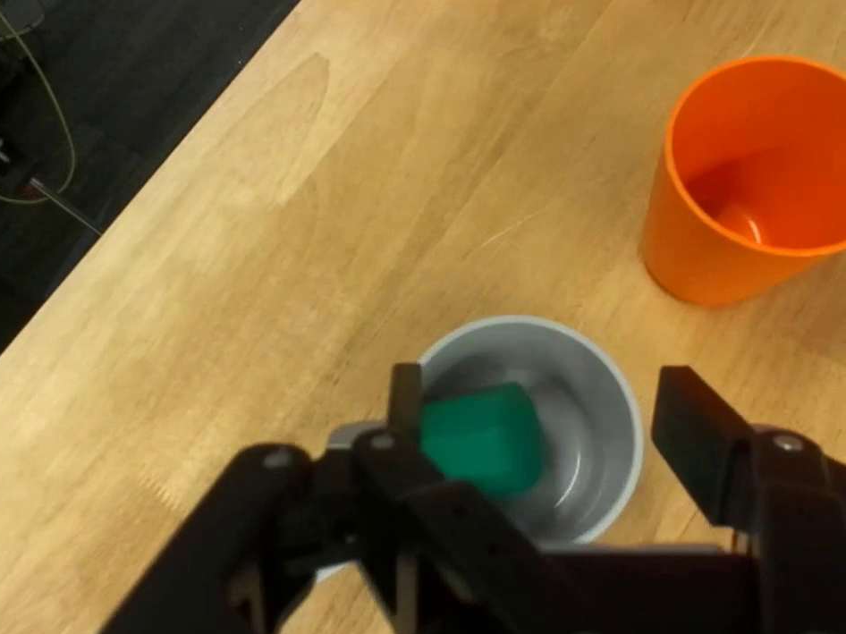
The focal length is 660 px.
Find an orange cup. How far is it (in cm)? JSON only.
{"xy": [784, 171], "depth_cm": 27.2}
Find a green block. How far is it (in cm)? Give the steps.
Position in the image: (483, 437)
Edges: (470, 394), (496, 498)
Size in pixels = √((496 − 470)² + (498 − 394)²) = 107 px
True size ≈ 4.0 cm
Depth = focal length × true size / size in pixels = 660 × 4.0 / 107 = 24.7 cm
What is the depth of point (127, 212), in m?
0.338
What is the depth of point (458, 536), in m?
0.089
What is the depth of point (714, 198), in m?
0.302
